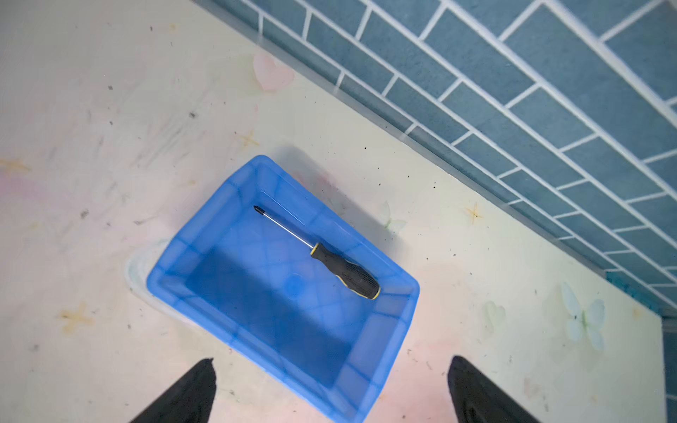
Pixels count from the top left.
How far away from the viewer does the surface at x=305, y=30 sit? 28.8 centimeters
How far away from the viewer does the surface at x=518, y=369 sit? 32.6 centimeters
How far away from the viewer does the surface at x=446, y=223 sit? 33.6 centimeters
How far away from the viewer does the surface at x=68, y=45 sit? 23.9 centimeters
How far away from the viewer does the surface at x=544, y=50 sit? 21.8 centimeters
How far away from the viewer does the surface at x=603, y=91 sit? 22.9 centimeters
